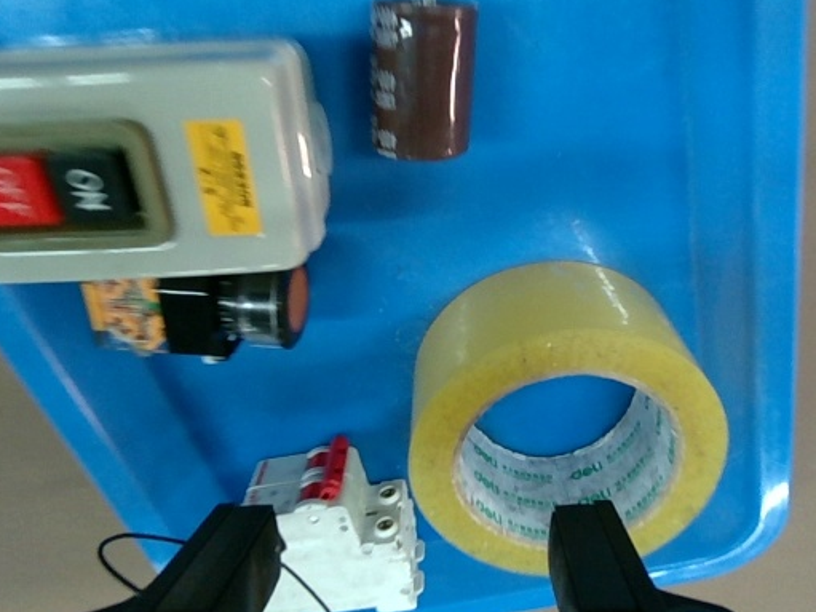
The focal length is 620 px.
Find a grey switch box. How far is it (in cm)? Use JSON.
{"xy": [130, 160], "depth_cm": 15.2}
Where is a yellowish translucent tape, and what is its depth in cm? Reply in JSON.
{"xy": [569, 411], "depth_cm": 26.1}
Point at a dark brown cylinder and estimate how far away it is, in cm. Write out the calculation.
Pixel: (422, 79)
Edges: (371, 74), (473, 74)
Apparent size = 473 − 371 = 102 px
Actual size ≈ 2.9 cm
Depth = focal length × actual size ÷ apparent size = 620 × 2.9 ÷ 102 = 17.6 cm
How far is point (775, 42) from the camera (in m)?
0.164
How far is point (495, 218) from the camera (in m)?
0.218
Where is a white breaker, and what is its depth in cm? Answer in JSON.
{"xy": [337, 544], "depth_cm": 24.3}
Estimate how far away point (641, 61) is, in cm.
19.2
